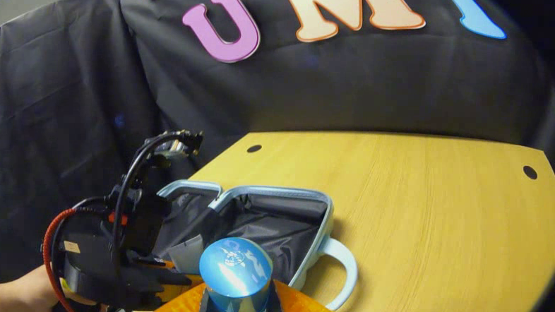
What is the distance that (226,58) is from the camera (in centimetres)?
70.7

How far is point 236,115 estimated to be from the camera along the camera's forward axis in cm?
87.9

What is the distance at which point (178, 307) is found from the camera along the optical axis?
0.281 ft

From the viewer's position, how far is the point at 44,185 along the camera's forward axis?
60.9 centimetres

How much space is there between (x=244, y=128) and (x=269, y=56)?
1.200 feet

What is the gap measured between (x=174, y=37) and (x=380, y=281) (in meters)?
1.037

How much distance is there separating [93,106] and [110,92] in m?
0.101

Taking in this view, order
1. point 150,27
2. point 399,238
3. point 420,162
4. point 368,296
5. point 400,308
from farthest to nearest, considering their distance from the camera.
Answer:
point 150,27
point 420,162
point 399,238
point 368,296
point 400,308

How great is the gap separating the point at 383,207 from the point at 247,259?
1.240 ft

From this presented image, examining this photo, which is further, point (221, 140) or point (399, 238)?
point (221, 140)

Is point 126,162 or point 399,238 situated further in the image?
point 126,162

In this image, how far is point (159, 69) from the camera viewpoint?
844mm

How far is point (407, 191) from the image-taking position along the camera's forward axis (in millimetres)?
411

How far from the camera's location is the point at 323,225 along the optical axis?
0.313 meters

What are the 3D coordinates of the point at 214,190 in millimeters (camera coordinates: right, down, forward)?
(-144, 88, 500)

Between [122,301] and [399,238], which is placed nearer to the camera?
[122,301]

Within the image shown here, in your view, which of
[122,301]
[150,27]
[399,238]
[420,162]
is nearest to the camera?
[122,301]

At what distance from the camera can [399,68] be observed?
20.22 inches

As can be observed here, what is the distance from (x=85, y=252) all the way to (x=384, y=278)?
37.9 centimetres

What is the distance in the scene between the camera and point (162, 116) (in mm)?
950

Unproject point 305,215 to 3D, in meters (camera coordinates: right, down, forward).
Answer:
(0.053, 0.121, 0.396)

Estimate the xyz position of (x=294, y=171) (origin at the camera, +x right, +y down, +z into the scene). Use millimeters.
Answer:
(45, 47, 596)

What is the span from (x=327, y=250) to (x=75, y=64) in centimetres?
107.0
